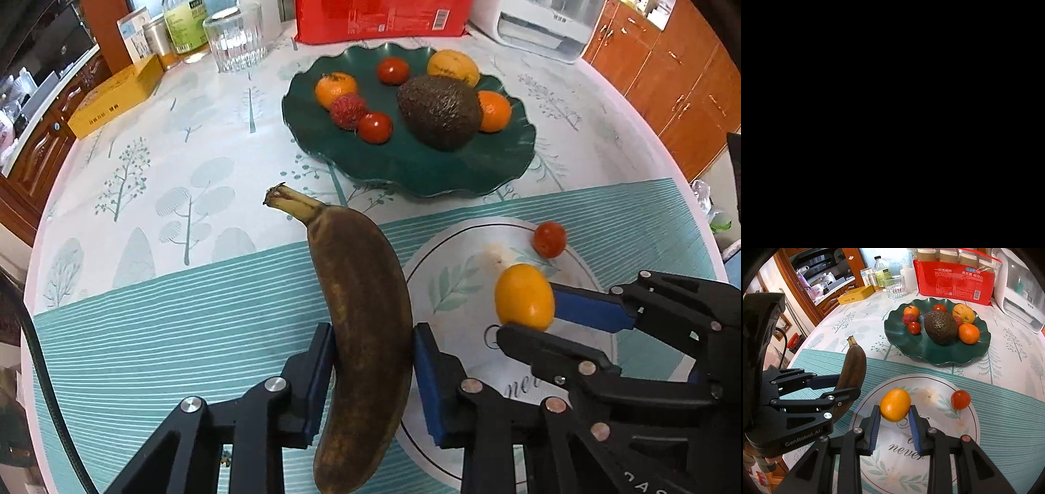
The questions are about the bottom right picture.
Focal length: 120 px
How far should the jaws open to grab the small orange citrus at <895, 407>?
Maybe 3.0 centimeters.

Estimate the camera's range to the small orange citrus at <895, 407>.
It's roughly 10.8 centimeters from the lens.

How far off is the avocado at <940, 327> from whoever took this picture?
I'd say 16.7 centimeters.

